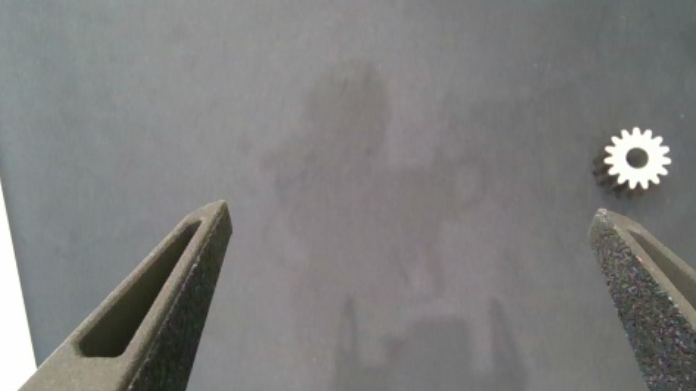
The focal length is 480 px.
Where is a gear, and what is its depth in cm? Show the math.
Location: (637, 159)
Opposite edges: (602, 163), (665, 155)
Size in pixels = sqrt((665 - 602)**2 + (163 - 155)**2) = 64 px
Physical size ~ 4.1 cm
Depth = focal length * physical size / size in pixels = 480 * 4.1 / 64 = 30.7 cm
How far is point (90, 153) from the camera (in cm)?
38.9
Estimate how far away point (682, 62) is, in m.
0.352
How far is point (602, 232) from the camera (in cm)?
11.9
